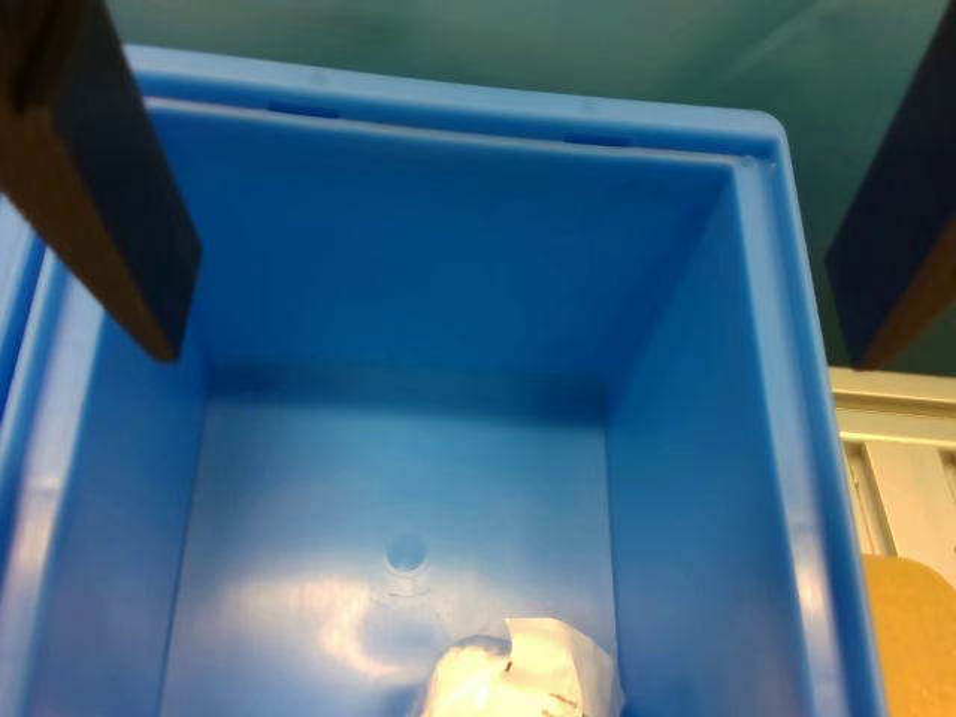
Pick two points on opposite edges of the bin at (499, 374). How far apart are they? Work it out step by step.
Physical span ≈ 15.2 cm
Opposite edges: (12, 382), (826, 382)
Apparent span = 826 - 12 = 814 px
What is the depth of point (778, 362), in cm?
19.1
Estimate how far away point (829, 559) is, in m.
0.174
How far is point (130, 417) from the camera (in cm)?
20.1
